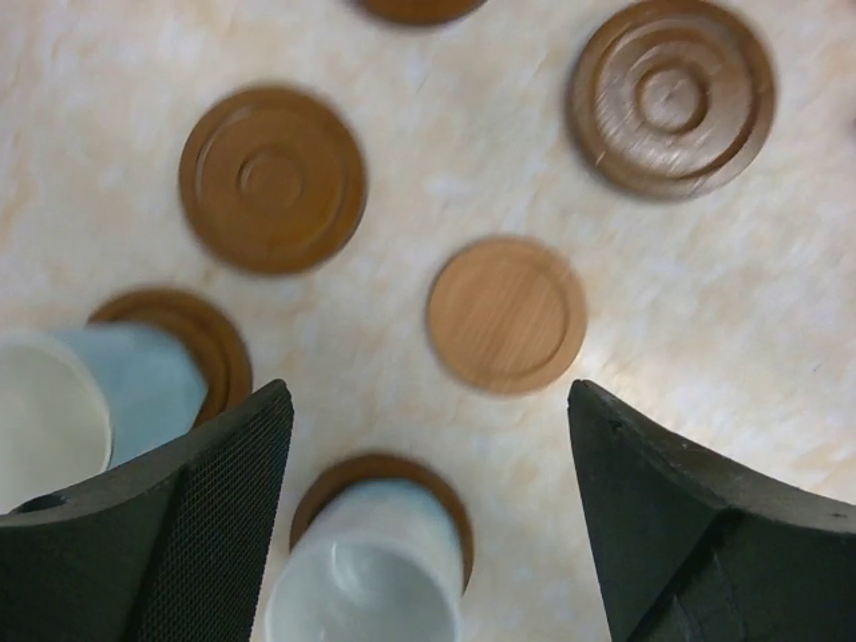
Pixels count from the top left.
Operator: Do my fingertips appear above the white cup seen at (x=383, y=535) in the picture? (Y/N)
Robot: Y
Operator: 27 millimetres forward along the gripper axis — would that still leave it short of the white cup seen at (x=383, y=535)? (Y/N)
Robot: N
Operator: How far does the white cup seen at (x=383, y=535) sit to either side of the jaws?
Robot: 21 millimetres left
